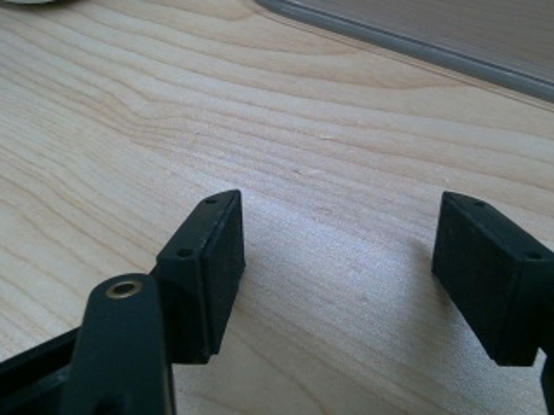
Camera-to-point at <378, 108> range?
Options: 13.6 cm | 8.2 cm | 3.0 cm | 5.0 cm
Answer:
13.6 cm
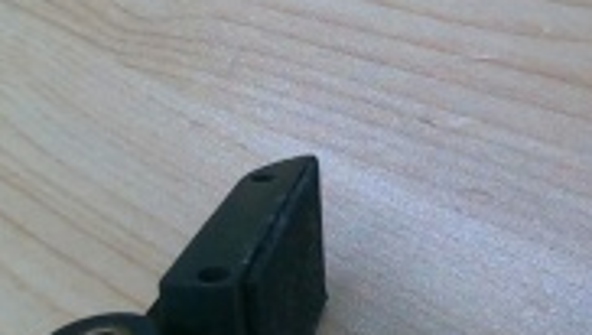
Camera-to-point at <89, 239> range?
Options: 12.2 cm | 3.2 cm | 6.3 cm
Answer:
12.2 cm
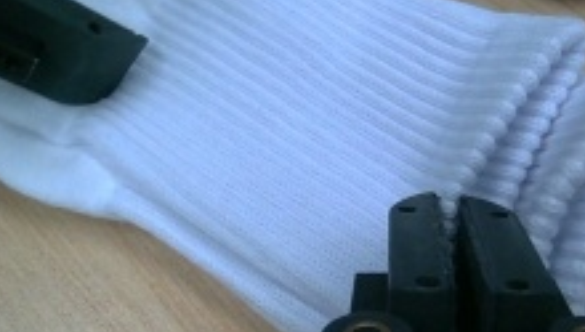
Camera-to-point at <288, 19> range?
Options: 14.8 cm | 32.2 cm | 6.8 cm
Answer:
14.8 cm
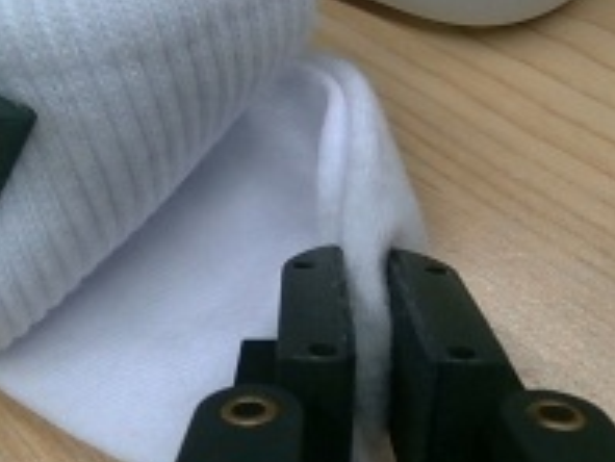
Camera-to-point at <597, 241> range?
Options: 12.2 cm | 7.3 cm
Answer:
12.2 cm
